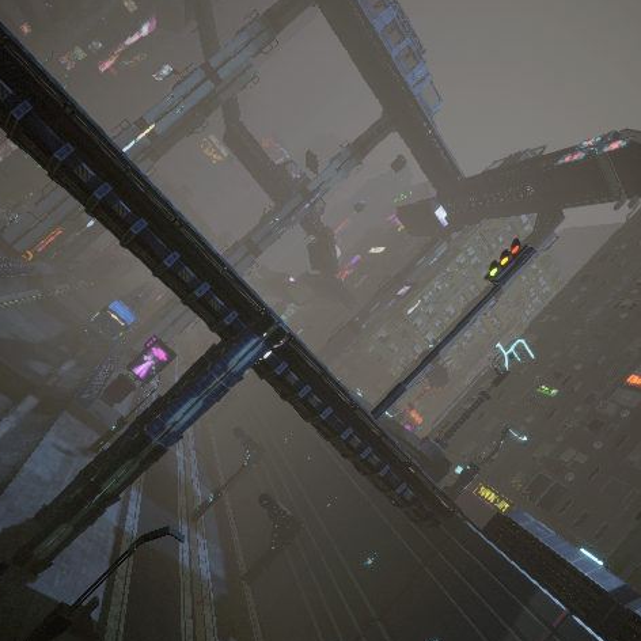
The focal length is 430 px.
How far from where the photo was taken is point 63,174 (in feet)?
46.1

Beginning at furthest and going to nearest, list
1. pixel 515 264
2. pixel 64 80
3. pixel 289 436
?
pixel 64 80 > pixel 289 436 > pixel 515 264

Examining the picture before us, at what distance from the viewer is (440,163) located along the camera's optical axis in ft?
173

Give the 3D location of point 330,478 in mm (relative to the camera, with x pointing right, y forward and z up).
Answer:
(759, 29035, -11004)

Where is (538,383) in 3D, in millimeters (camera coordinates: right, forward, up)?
(18868, 35963, -5522)

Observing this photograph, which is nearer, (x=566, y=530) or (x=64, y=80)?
(x=566, y=530)

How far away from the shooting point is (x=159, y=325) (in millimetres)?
50125

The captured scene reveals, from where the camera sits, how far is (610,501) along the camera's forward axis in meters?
25.9

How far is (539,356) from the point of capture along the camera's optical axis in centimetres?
3989

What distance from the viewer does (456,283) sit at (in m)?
74.5

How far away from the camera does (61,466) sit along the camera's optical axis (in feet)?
70.8

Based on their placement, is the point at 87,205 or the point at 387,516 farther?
the point at 387,516

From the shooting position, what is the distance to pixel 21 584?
551 inches

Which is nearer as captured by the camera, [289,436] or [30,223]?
[289,436]

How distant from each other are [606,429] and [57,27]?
87.0m

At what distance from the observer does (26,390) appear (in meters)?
28.0

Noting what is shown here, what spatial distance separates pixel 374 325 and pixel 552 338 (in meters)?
35.7

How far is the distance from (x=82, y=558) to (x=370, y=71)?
5243 centimetres

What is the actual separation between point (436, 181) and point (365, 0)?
64.5 feet

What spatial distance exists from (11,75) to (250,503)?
29.7 metres

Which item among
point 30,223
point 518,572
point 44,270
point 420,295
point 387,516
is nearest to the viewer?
point 518,572

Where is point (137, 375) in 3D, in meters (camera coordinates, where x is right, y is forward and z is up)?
(-13.75, 33.70, -4.35)

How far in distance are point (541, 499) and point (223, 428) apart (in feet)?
115
